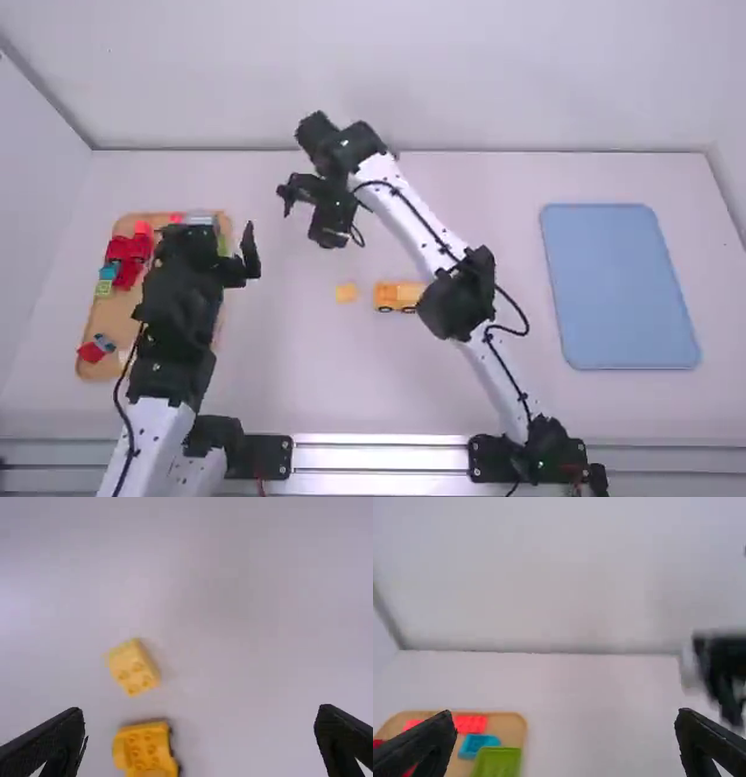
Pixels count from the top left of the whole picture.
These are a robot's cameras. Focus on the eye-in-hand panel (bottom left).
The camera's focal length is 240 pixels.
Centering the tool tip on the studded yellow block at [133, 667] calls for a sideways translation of 6.2 centimetres left.
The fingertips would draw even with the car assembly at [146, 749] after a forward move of 9.5 centimetres.
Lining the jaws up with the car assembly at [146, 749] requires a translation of 5.4 centimetres left and 13.9 centimetres down.
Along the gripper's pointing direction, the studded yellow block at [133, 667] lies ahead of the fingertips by 11.8 centimetres.
